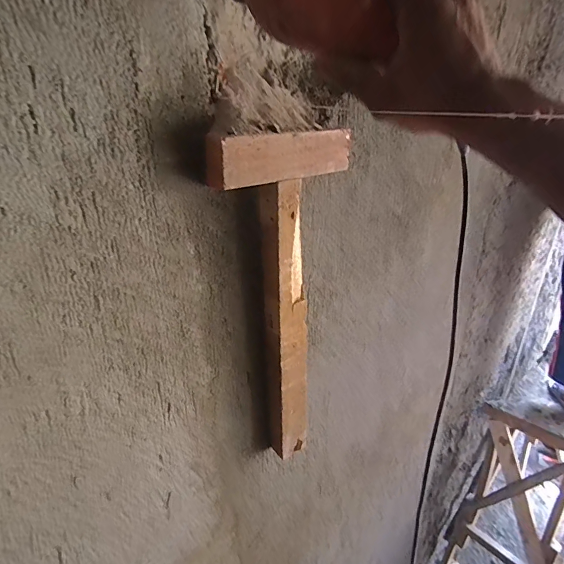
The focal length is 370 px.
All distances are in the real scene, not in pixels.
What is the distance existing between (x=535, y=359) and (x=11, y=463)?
2789mm

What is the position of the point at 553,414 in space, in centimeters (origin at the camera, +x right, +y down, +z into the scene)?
(124.7, 61.1, 171.0)

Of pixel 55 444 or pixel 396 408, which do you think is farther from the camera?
pixel 396 408

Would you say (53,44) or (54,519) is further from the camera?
(54,519)

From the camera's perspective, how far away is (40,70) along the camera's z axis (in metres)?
0.309

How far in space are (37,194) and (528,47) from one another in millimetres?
1162

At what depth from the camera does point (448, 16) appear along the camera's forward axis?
24.3cm

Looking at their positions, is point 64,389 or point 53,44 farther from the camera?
point 64,389

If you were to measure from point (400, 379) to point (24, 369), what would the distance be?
3.088 ft

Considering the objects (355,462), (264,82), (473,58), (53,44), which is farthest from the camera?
(355,462)

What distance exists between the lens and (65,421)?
0.416 meters

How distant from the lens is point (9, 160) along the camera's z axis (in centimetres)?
31.2

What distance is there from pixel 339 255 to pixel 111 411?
0.434 meters

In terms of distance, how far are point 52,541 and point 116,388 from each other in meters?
0.204

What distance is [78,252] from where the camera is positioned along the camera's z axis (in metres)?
0.371

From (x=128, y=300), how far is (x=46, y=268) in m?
0.091

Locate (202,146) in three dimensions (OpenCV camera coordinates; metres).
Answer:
(-0.091, -0.155, 0.425)

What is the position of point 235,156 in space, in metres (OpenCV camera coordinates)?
(-0.052, -0.140, 0.414)

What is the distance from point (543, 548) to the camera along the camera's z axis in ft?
5.840

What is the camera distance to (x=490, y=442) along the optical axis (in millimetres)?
1871

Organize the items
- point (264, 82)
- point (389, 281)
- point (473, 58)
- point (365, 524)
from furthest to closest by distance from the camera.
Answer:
point (365, 524) → point (389, 281) → point (264, 82) → point (473, 58)

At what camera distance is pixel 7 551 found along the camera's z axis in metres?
0.418

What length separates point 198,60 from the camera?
15.60 inches
